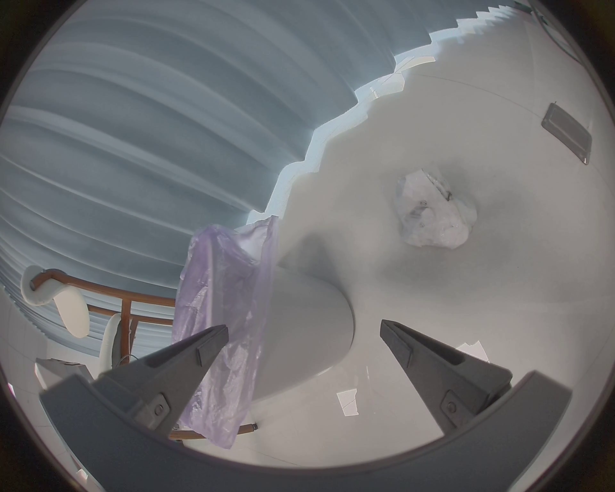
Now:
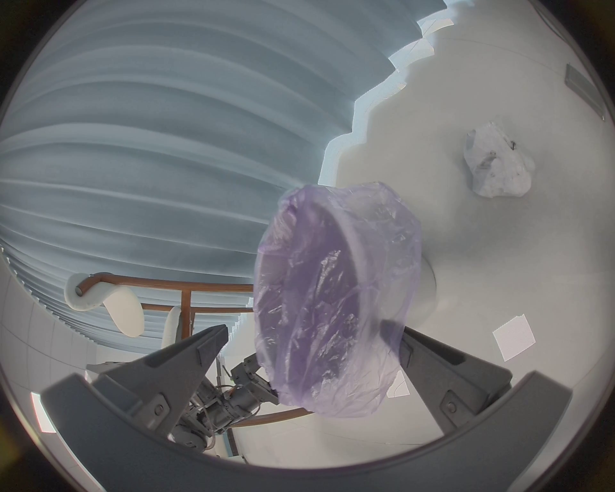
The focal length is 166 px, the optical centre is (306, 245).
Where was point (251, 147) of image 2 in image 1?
[203, 165]
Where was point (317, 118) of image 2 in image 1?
[273, 144]
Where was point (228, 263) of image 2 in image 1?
[175, 274]
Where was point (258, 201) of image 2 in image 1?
[206, 218]
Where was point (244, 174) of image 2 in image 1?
[196, 189]
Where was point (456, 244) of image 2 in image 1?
[379, 289]
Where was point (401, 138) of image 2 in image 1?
[347, 174]
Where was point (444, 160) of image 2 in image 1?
[382, 202]
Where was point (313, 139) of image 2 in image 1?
[267, 163]
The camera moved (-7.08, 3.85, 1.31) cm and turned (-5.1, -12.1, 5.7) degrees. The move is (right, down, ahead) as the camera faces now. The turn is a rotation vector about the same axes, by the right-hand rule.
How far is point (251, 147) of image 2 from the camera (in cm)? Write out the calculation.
Same point in image 1: (203, 165)
Lens distortion: too large to triangulate
Depth: about 40.7 cm
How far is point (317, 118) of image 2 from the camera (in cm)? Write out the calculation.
Same point in image 1: (273, 144)
Lens distortion: too large to triangulate
Depth: about 41.1 cm
